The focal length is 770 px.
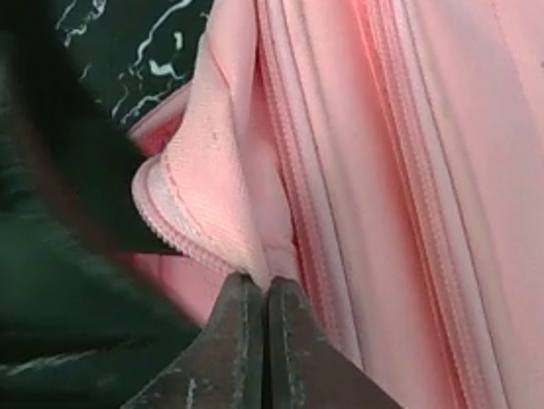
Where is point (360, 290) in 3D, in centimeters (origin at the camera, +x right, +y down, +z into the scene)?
(2.0, 1.9, 17.5)

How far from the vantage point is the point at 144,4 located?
0.476 m

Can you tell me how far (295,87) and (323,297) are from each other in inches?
1.97

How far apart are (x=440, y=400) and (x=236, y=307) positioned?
0.244ft

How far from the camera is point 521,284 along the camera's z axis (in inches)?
7.56

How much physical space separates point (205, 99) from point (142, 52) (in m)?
0.316

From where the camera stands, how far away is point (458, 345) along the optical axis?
0.182 meters

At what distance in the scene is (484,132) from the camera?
202 millimetres

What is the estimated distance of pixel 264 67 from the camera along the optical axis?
186mm

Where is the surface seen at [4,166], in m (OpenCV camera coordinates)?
(-0.058, -0.008, 0.168)

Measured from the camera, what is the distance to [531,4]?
22.5 cm

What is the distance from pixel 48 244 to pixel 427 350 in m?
0.091

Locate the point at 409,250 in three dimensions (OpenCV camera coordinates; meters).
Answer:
(0.033, 0.011, 0.185)

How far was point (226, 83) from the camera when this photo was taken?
17.1 centimetres

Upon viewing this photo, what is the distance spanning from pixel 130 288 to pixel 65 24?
339 millimetres

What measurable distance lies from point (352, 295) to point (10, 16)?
0.152 m

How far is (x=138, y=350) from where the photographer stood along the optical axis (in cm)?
19.6

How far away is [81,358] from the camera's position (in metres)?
0.193
